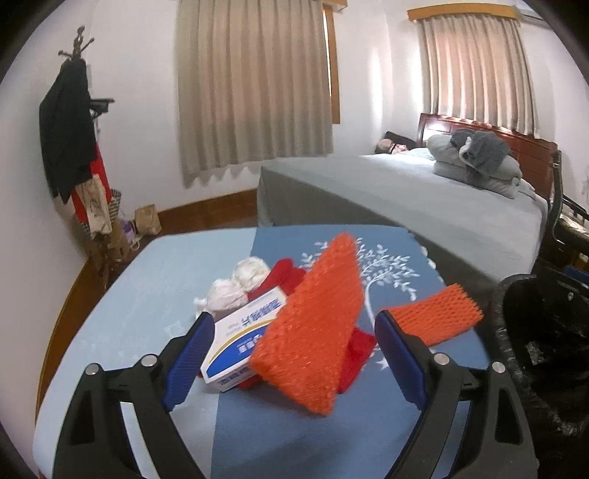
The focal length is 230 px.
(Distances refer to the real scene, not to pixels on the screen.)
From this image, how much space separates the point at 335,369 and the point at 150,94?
7.251ft

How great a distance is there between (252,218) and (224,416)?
1.977m

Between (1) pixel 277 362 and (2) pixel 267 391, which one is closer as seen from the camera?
(1) pixel 277 362

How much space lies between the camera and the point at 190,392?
176 millimetres

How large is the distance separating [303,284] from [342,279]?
0.151 ft

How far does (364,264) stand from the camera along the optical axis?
1.173 feet

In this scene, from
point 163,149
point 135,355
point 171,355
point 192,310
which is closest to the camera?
point 171,355

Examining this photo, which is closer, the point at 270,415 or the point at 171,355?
the point at 171,355

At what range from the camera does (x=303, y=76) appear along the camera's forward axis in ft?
5.723

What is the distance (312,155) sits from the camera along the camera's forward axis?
7.223 ft

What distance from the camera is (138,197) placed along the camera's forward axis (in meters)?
1.653

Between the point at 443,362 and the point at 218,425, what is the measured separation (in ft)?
0.619

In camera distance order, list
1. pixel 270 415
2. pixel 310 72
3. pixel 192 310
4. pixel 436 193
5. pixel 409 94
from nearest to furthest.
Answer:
1. pixel 270 415
2. pixel 192 310
3. pixel 436 193
4. pixel 310 72
5. pixel 409 94

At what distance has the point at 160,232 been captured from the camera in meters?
1.797

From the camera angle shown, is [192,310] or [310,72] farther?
[310,72]

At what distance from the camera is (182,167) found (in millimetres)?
1749

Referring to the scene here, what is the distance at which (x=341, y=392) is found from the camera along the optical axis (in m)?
0.176

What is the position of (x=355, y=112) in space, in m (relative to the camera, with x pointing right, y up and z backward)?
(0.739, 1.679, -2.292)

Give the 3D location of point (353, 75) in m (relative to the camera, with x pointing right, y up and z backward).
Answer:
(0.703, 2.119, -2.035)

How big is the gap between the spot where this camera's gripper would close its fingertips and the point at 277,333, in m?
0.022

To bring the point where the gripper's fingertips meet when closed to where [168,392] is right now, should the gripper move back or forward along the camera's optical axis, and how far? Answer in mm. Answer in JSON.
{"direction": "back", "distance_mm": 74}

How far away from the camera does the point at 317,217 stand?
3.643 feet

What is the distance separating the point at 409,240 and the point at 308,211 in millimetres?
804

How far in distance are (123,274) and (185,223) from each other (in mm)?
1781

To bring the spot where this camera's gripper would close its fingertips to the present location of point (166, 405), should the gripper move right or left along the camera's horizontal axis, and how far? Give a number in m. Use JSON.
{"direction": "left", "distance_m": 0.042}

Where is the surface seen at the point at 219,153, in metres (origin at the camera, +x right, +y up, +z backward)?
(-0.663, 0.870, -1.784)

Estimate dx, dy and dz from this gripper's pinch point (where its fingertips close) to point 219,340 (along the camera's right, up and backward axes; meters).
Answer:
(-0.068, -0.045, -0.054)
